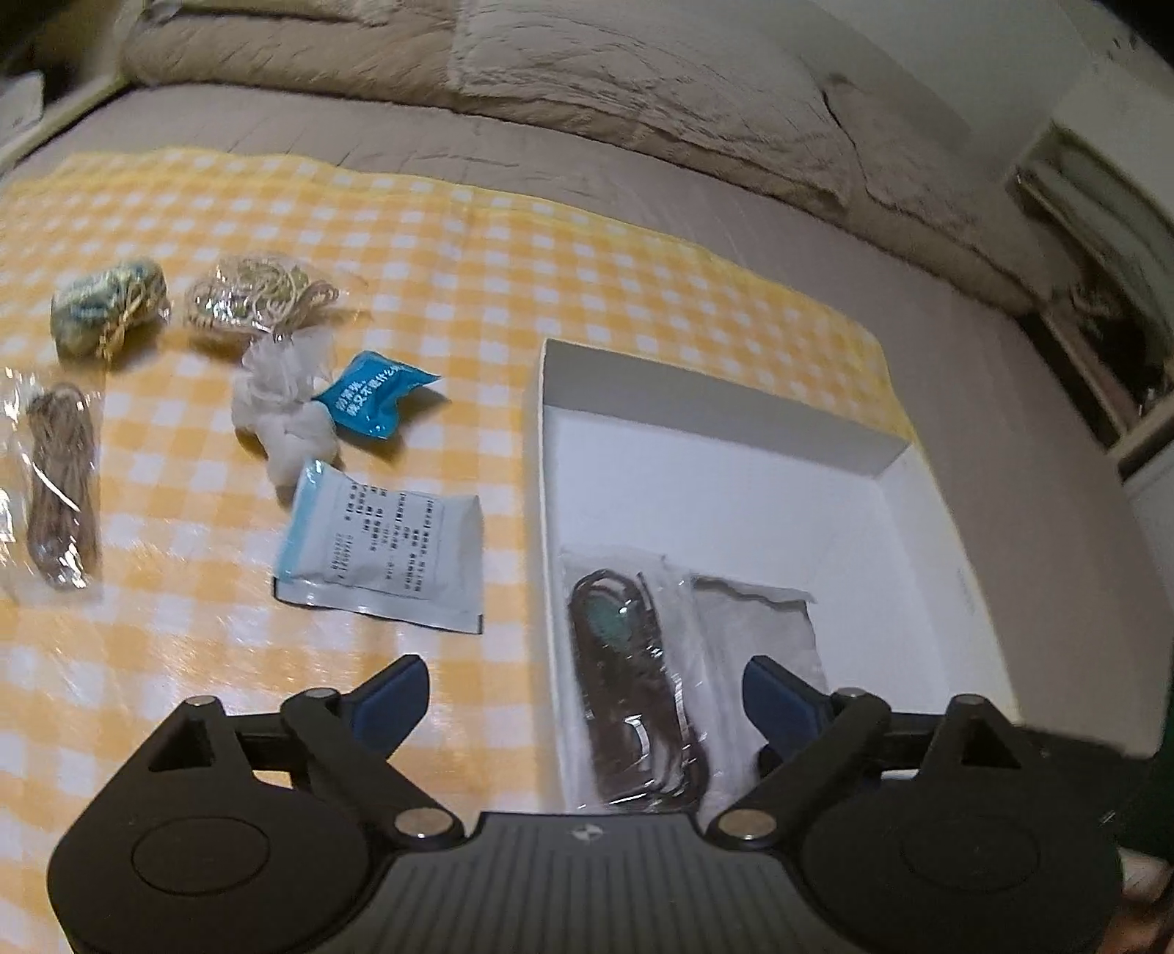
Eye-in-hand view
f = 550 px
The breadth of the white printed sachet at pixel column 384, row 547 is about 5.7 cm.
Seen from the camera, of the white box at pixel column 695, row 411 and the blue packet at pixel column 373, row 393 the further one is the white box.
In the real scene, the yellow checked cloth at pixel column 456, row 264 and the grey pouch at pixel column 764, row 637 are separated by 34.1 cm, point to point.
In this photo, of the grey pouch at pixel column 764, row 637 and the white printed sachet at pixel column 384, row 547, the one closer to the camera is the white printed sachet.
